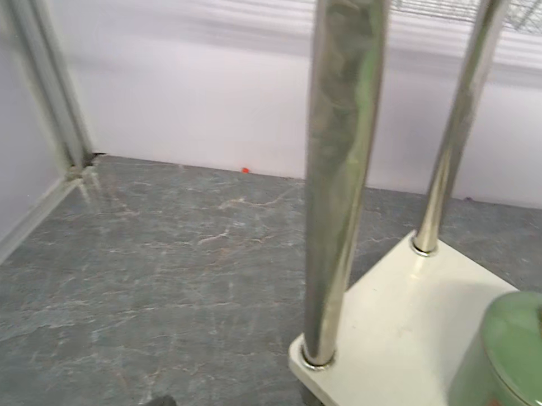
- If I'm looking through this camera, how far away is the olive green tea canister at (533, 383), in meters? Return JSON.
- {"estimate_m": 0.176}
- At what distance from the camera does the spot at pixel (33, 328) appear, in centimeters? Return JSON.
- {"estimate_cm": 40.4}
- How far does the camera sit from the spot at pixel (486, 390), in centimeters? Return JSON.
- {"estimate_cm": 19.9}
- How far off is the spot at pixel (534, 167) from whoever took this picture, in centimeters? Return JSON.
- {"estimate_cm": 49.8}
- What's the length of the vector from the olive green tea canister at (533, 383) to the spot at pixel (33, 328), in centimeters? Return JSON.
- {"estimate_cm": 41.8}
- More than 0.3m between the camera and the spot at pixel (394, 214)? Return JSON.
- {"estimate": true}
